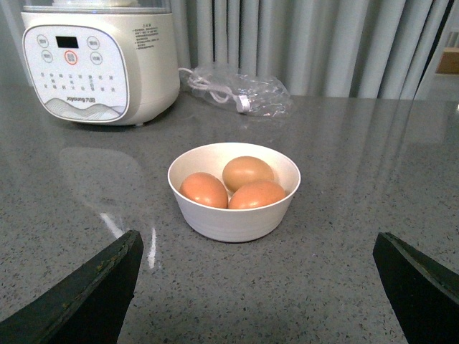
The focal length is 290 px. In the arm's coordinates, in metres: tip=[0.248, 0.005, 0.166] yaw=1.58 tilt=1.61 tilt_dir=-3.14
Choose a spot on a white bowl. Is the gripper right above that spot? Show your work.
White bowl: pixel (222, 225)
Spot straight below the gripper: below the image
Offset right in the image ≈ -0.015 m
Offset up in the image ≈ 0.100 m
Image right, in the arm's axes = (cos(yaw), sin(yaw)) = (cos(1.58), sin(1.58)) = (-0.009, 1.000)
Image up, in the arm's axes = (-sin(yaw), cos(yaw)) = (-1.000, -0.009)
Move = offset right × image right + offset up × image up = -0.015 × (-0.009, 1.000) + 0.100 × (-1.000, -0.009) = (-0.100, -0.016) m
New position = tip + move = (0.248, 0.005) + (-0.100, -0.016) = (0.148, -0.011) m
Distance to move = √((-0.100)² + (-0.016)²) = 0.101 m
Lined up (within 0.02 m)? 0.101 ≥ 0.02, so no
